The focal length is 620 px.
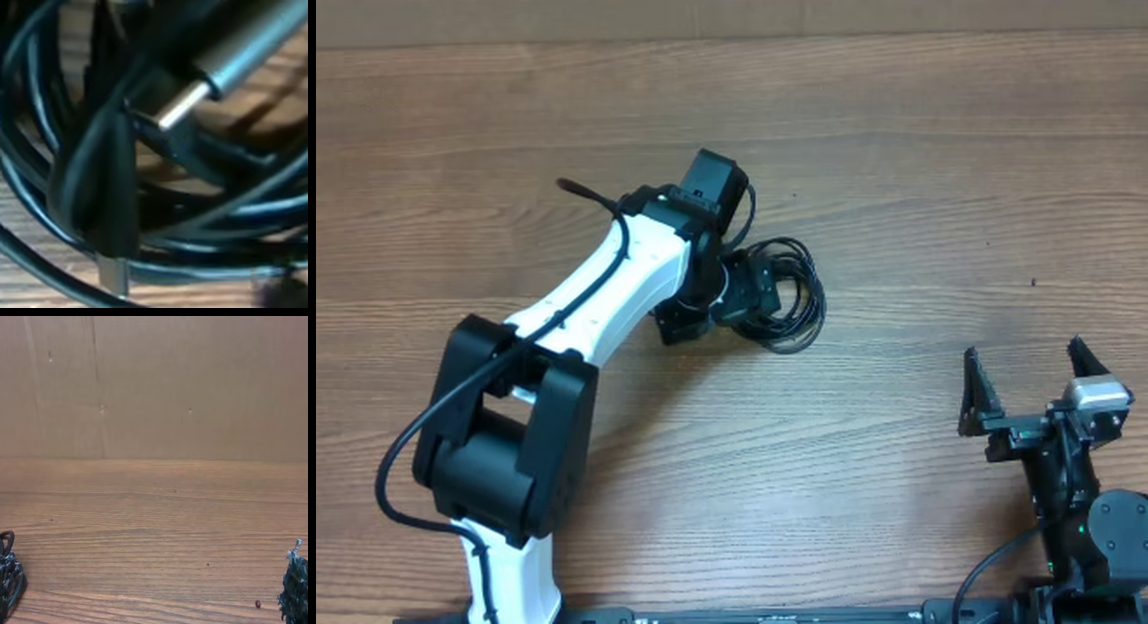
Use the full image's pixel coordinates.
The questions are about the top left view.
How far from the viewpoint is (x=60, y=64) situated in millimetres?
111

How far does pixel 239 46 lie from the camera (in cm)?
7.3

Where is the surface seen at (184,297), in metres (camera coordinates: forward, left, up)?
(0.176, -0.007, -0.038)

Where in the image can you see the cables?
(265, 35)

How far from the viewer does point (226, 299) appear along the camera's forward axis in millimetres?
185

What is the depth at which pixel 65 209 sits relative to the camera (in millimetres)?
92

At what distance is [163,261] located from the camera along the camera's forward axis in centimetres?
13.4

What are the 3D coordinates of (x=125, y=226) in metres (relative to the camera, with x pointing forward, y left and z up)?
(0.095, 0.005, -0.011)

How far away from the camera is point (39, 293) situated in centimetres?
15.2

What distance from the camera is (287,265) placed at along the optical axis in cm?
14.1

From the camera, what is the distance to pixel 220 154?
5.49 inches
